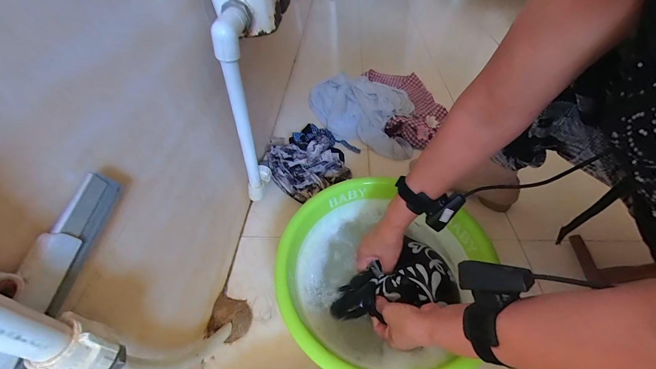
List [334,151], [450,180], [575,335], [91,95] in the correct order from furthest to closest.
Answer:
[334,151] > [450,180] > [91,95] > [575,335]

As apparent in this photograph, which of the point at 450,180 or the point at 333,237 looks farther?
the point at 333,237

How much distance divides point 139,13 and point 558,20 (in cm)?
58.8

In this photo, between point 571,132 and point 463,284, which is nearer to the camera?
point 463,284

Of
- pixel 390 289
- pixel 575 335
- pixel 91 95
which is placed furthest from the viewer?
pixel 390 289

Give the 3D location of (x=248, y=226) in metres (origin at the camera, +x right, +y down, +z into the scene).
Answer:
(-0.183, 0.098, 0.641)

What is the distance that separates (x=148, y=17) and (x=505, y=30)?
196.7 centimetres

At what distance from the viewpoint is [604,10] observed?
210 millimetres

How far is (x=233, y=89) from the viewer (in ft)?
1.500

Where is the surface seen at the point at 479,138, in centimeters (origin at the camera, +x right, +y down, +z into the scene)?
(18.8, -5.7, 34.3)

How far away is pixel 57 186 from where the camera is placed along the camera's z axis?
246 millimetres

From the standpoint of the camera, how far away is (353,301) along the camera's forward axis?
1.470 ft

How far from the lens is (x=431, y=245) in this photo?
0.530 meters

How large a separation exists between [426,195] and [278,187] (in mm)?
402

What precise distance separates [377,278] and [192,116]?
1.324ft

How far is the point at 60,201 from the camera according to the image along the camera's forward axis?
247 millimetres

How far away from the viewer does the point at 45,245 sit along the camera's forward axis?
0.712 ft

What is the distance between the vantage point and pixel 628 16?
0.208 meters

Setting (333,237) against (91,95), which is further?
(333,237)

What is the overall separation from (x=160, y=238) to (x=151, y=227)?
0.088ft

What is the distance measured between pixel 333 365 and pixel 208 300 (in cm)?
26.5

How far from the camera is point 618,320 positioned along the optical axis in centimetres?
20.6

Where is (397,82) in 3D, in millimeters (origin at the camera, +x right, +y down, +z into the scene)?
(256, -376, 1015)
